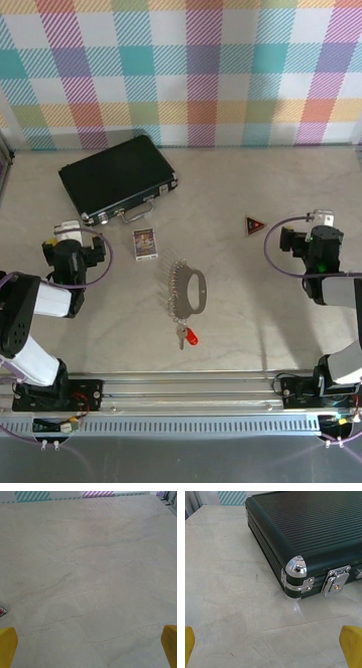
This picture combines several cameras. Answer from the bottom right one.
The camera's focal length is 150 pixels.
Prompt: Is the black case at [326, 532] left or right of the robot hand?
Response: right

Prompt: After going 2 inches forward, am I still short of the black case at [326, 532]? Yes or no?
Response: yes

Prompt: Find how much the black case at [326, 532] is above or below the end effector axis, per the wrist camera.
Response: up: 1.9 inches

